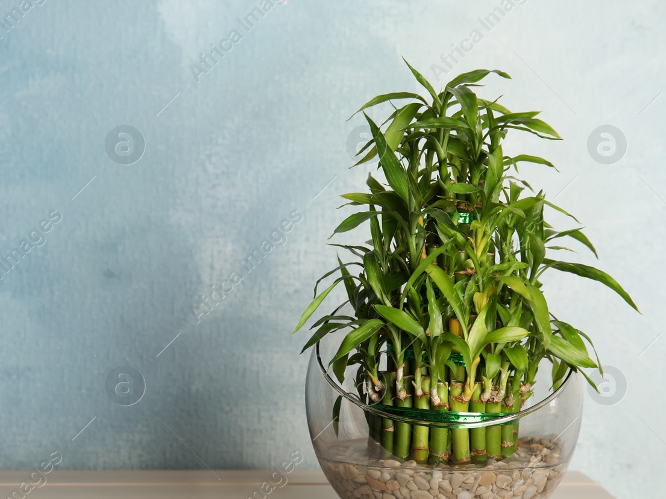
<question>Is the width of the lucky bamboo stem located at (419,429) above 30 millimetres? Answer yes or no.</question>
<answer>no</answer>
<question>Distance of the lucky bamboo stem located at (419,429) from the lens? A rough figure will do.</question>
<answer>approximately 832 millimetres</answer>
<question>need width of the green bamboo plant located at (451,274)
A rough figure will do.</question>
<answer>approximately 249 millimetres</answer>
